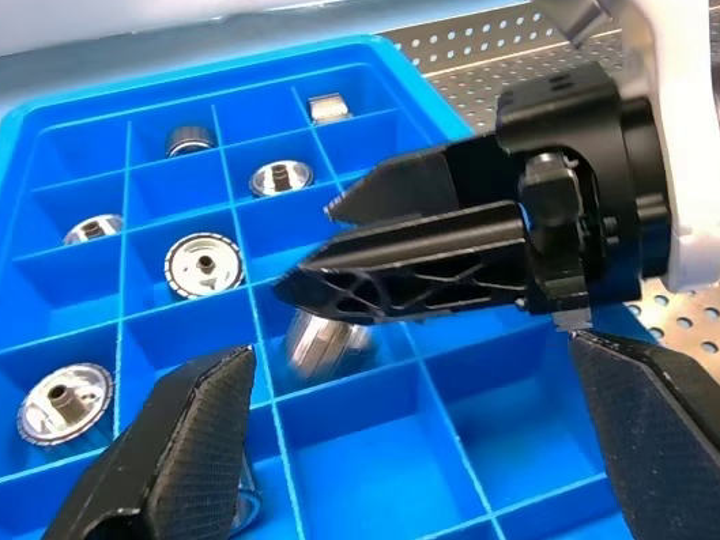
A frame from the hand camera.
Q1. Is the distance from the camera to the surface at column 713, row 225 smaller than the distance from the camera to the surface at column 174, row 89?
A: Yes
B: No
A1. A

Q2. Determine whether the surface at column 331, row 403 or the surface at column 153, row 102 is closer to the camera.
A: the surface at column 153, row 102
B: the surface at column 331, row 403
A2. B

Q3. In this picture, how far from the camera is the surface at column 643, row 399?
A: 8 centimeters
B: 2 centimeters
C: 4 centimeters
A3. A

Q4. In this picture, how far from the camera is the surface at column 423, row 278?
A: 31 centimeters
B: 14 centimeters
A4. B

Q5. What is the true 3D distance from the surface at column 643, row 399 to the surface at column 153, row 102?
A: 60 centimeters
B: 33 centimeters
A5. B

